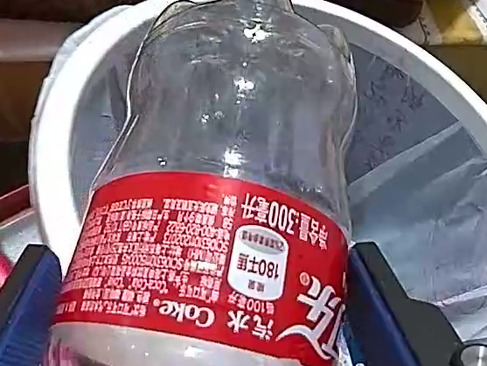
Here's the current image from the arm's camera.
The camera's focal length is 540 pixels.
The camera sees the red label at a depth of 8.7 centimetres.
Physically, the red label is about 5.2 centimetres in length.
